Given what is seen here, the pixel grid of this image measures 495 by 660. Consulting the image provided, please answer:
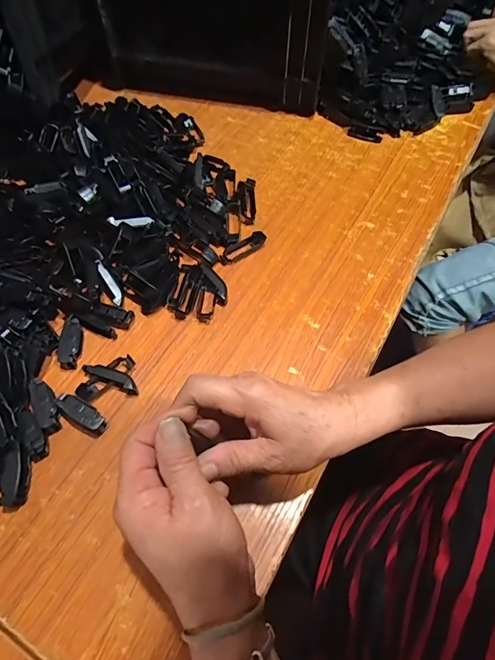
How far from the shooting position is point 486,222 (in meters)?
0.841

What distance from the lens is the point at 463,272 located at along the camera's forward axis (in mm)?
649

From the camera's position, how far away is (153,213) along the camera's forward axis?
0.442 metres

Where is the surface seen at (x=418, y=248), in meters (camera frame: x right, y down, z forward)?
(0.193, -0.092, 0.456)

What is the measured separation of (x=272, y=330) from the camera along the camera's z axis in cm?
40.4

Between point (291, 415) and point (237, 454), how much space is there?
0.045 meters

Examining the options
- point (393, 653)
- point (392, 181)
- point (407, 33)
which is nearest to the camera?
point (393, 653)

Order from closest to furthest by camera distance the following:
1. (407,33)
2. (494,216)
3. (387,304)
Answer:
(387,304) → (407,33) → (494,216)

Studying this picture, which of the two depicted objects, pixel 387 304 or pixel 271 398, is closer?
pixel 271 398

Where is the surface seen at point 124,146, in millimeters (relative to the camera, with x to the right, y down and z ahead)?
(-153, -228, 500)

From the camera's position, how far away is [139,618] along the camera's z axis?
0.938 feet

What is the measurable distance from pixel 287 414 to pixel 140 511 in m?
0.109

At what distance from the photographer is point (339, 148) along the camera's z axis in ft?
1.794

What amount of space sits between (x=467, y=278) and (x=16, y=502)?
66.3 cm

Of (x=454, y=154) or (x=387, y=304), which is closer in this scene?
(x=387, y=304)

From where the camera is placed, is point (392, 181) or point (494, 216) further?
point (494, 216)

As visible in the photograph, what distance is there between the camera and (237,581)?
0.226 meters

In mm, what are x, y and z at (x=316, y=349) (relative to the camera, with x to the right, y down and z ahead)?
(68, 19, 394)

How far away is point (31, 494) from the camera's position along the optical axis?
1.072 ft

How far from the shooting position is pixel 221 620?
0.709ft

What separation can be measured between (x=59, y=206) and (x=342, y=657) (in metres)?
0.500

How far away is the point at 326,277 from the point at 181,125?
0.310m

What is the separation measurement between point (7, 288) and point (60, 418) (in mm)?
132
